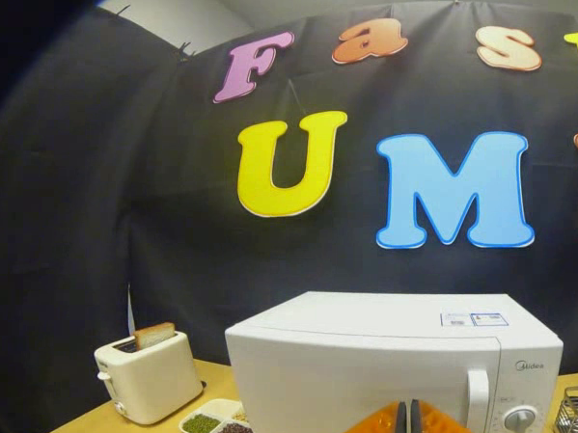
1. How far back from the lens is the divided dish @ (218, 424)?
About 45.7 cm from the camera.
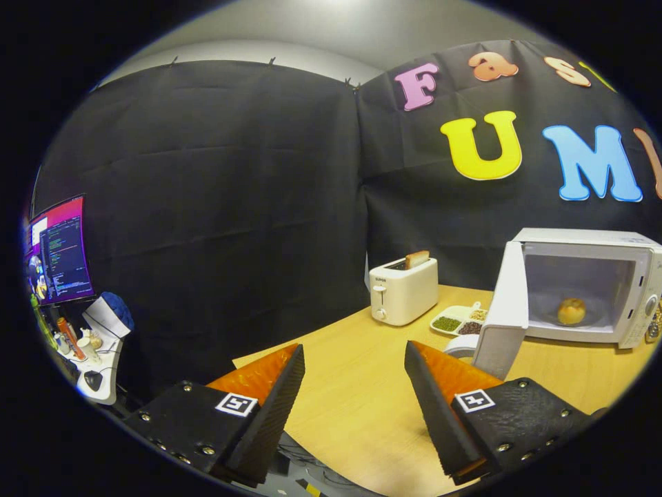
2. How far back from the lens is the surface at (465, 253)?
About 72.0 cm from the camera.
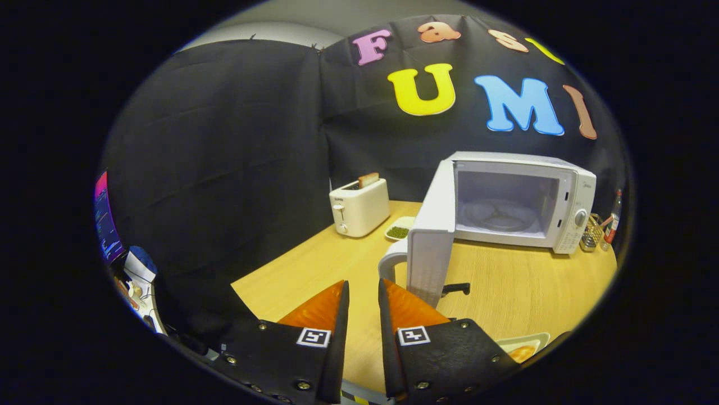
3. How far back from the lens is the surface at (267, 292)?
About 35.1 cm from the camera.
